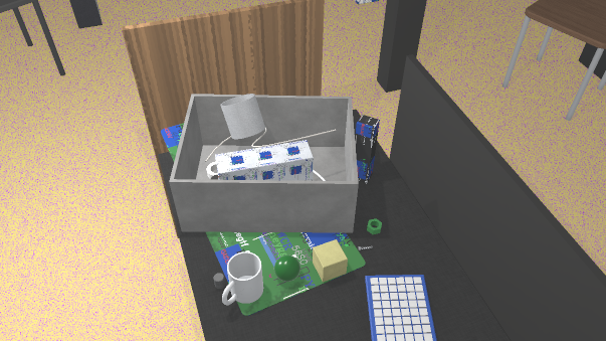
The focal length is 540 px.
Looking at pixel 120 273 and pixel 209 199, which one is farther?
pixel 120 273

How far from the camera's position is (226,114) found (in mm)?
1260

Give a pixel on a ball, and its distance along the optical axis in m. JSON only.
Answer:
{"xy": [286, 268], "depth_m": 1.134}

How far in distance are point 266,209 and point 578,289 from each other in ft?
2.215

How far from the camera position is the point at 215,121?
140.6 cm

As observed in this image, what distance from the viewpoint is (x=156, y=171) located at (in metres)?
2.440

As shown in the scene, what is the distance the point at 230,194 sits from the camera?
1.171m

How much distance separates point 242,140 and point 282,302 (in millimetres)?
492

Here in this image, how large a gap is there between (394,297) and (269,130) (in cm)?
55.5

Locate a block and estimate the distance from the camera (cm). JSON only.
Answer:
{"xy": [330, 261], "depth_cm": 114.0}

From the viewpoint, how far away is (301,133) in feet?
4.695

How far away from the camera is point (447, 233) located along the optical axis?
1.550m

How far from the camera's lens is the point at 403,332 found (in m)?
1.074

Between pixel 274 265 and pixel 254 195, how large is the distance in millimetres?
156

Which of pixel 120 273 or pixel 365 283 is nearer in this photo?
pixel 365 283

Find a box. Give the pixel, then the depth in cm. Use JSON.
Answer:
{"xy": [366, 146], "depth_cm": 129.0}

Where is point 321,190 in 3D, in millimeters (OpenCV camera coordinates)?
(39, 43, 1158)

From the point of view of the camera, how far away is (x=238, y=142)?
145.8cm

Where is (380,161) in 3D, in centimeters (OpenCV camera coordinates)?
(20.8, -2.4, 143.5)
